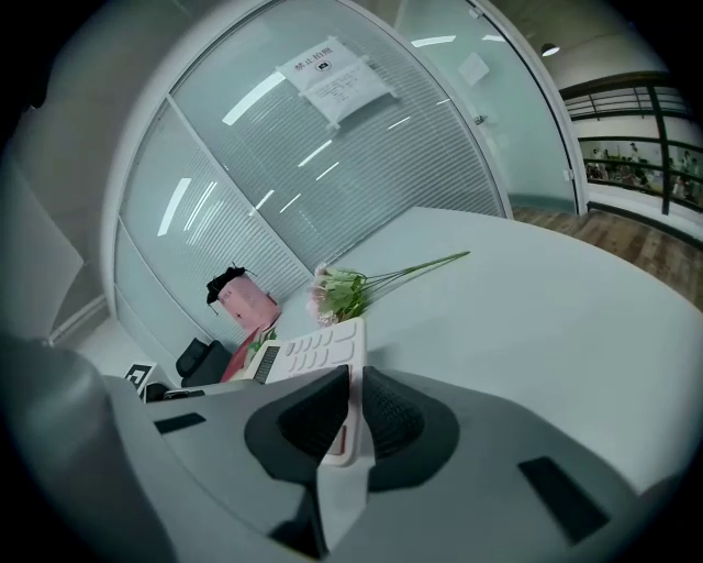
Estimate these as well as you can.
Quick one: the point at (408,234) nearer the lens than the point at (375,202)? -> Yes.
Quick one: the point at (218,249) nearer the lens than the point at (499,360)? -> No.
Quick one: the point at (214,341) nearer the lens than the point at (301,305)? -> No.
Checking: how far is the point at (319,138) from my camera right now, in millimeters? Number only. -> 610
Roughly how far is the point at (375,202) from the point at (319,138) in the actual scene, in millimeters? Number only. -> 408
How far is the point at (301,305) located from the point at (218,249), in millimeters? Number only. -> 681
